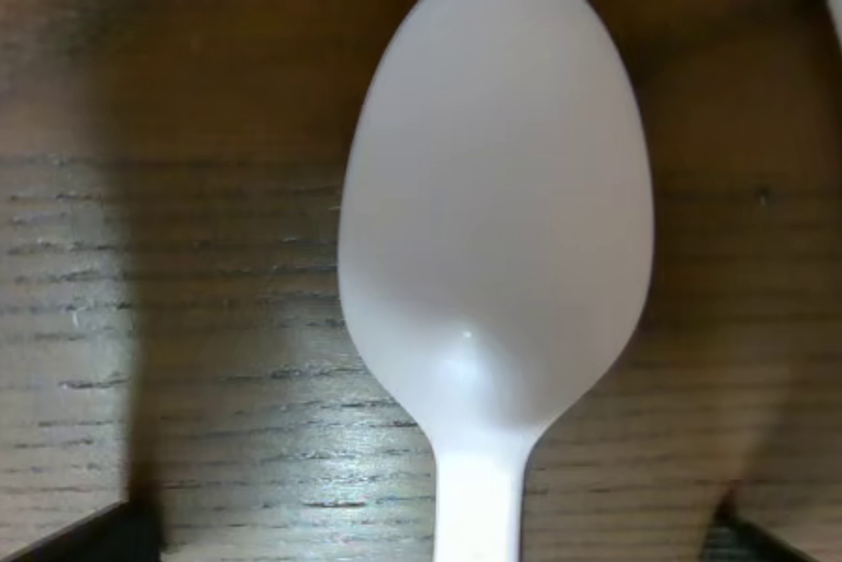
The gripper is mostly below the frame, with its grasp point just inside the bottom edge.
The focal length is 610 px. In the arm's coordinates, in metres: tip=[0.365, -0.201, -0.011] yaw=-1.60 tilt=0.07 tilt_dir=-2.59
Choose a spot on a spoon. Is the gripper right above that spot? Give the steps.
Spoon: pixel (494, 225)
Spot straight below the gripper: (423, 552)
Offset right in the image ≈ 0.007 m
Offset up in the image ≈ 0.055 m
Image right, in the arm's axes = (cos(yaw), sin(yaw)) = (cos(-1.60), sin(-1.60)) = (-0.029, -1.000)
Image up, in the arm's axes = (-sin(yaw), cos(yaw)) = (1.000, -0.029)
Move = offset right × image right + offset up × image up = 0.007 × (-0.029, -1.000) + 0.055 × (1.000, -0.029) = (0.055, -0.009) m
Goal = tip + move = (0.365, -0.201) + (0.055, -0.009) = (0.420, -0.210) m
Distance to move = √(0.055² + (-0.009)²) = 0.056 m
Lined up (within 0.02 m)? 0.056 ≥ 0.02, so no
